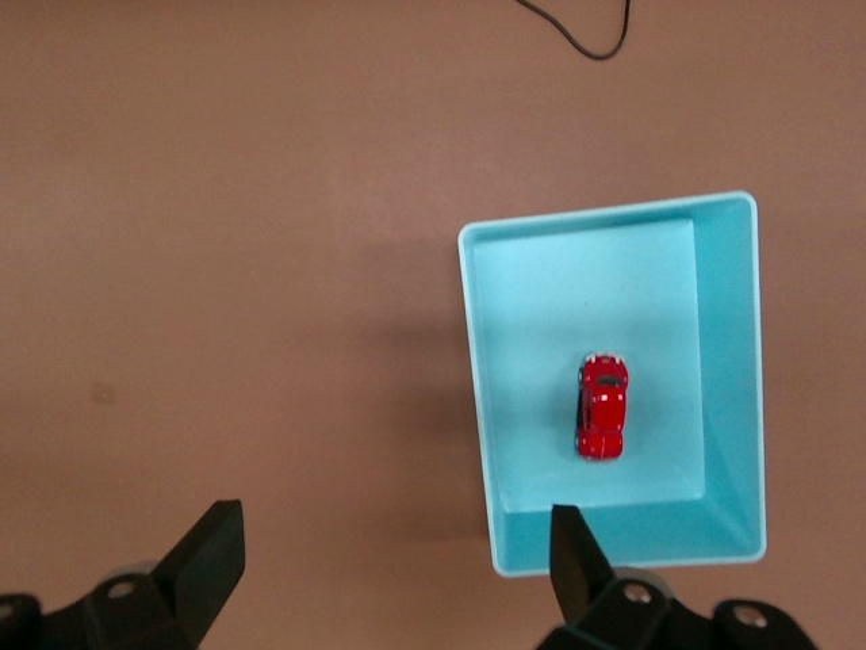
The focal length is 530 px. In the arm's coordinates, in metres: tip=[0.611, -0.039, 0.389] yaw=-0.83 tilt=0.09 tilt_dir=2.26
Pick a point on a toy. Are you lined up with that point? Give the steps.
Toy: at (602, 373)
Spot straight below the gripper: (455, 342)
Error right in the image ≈ 0.146 m
Error up in the image ≈ -0.027 m
Image right, in the arm's axes = (cos(yaw), sin(yaw)) = (cos(-0.83), sin(-0.83)) = (0.675, -0.738)
Image up, in the arm's axes = (-sin(yaw), cos(yaw)) = (0.738, 0.675)
Move = error right × image right + error up × image up = 0.146 × (0.675, -0.738) + (-0.027) × (0.738, 0.675) = (0.079, -0.126) m
Goal = tip + move = (0.611, -0.039) + (0.079, -0.126) = (0.690, -0.165) m
Distance to move = √(0.079² + (-0.126)²) = 0.149 m
Lined up (within 0.02 m)? 0.149 ≥ 0.02, so no
